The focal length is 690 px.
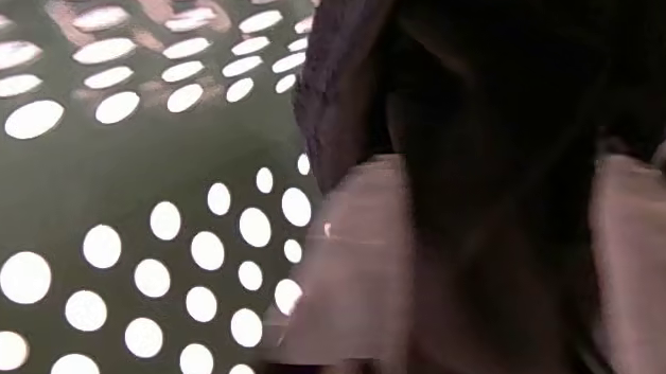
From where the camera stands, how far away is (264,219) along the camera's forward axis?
330 mm

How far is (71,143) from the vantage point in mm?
251

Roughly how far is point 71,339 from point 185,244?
0.058m

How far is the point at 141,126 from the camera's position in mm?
267

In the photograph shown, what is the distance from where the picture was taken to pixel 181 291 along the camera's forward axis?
0.956 feet

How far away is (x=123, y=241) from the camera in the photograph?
27.8 cm

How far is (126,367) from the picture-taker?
0.268 metres

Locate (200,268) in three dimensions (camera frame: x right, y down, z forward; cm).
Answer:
(-5.4, 3.5, 30.0)

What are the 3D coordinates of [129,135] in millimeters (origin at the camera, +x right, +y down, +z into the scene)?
(-73, -19, 266)

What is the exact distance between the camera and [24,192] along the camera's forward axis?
250 millimetres

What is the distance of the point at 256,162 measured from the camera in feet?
1.084

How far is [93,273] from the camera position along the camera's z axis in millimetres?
268

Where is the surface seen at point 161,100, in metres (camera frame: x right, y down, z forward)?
(-0.060, -0.031, 0.259)
